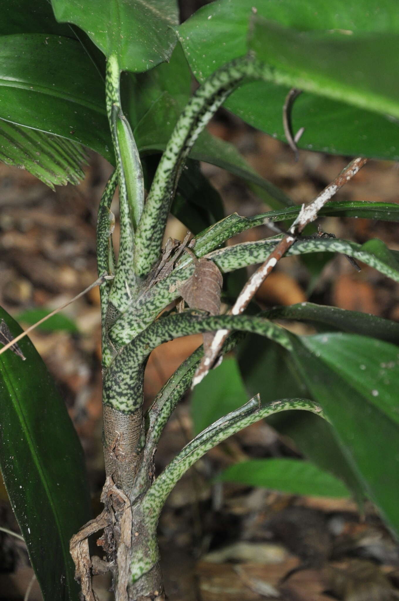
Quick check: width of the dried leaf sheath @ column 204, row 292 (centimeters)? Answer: 2.6 cm
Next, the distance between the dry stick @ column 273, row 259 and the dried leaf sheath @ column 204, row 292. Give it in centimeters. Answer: 4.8 cm
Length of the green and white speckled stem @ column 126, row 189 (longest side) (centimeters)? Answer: 17.0 cm
